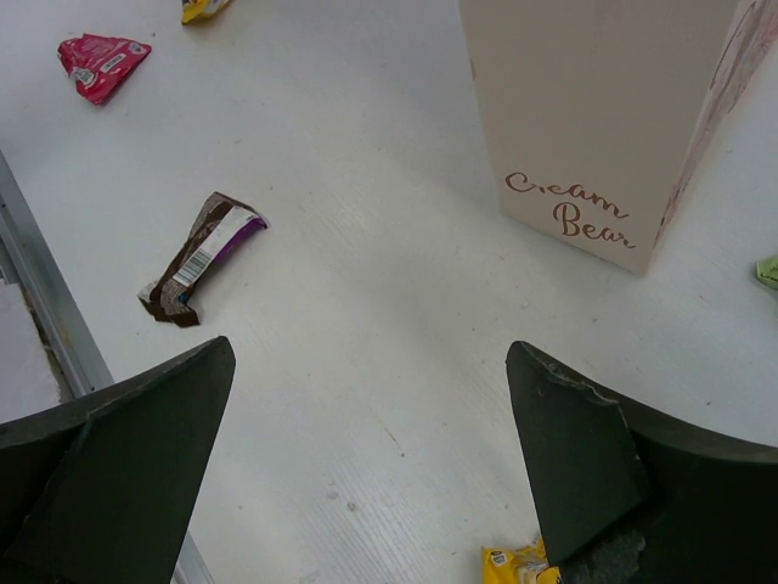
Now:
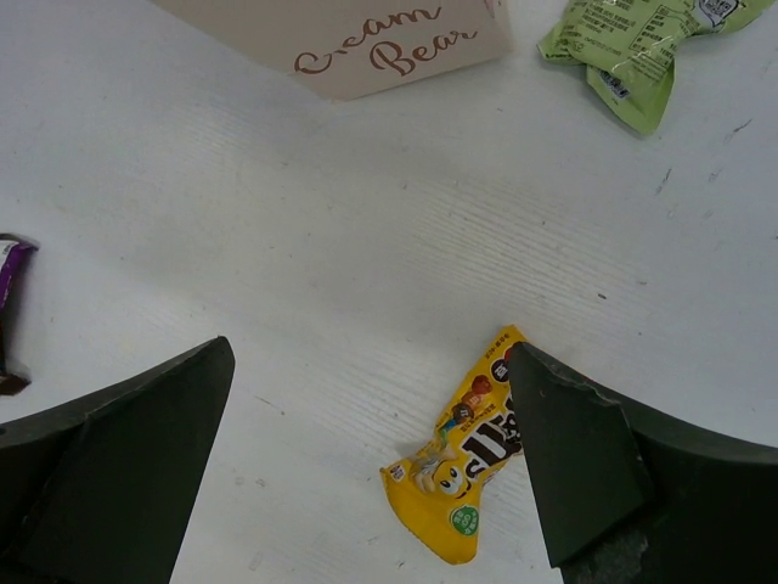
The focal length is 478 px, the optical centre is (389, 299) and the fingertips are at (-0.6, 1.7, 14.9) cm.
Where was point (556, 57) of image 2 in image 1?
[770, 279]
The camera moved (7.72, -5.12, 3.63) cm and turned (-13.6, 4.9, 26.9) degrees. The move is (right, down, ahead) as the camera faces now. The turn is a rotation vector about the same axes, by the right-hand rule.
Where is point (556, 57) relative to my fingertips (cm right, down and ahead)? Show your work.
In image 1: (770, 279)
Lens distortion: small
Corrected for the turn = (770, 279) rotated by (13.6, -4.9, -26.9) degrees = (659, 3)
Parallax in x = 659 - 556 = 103 px
Pixels from centre = 659 - 389 = 270 px
Depth = (focal length × move right - pixels from centre × move ahead) / parallax = (478 × 7.72 - 270 × 3.63) / 103 = (3690.16 - 980.1) / 103 = 2710.06 / 103 = 26.3 cm
Right of the camera ≈ 9.3 cm
Down from the camera ≈ -13.5 cm
Offset = (right, down, depth) - fingertips = (9.3, -13.5, 26.3) - (-0.6, 1.7, 14.9) = (9.9, -15.2, 11.4) cm
Would the fingertips close on that exact spot? no
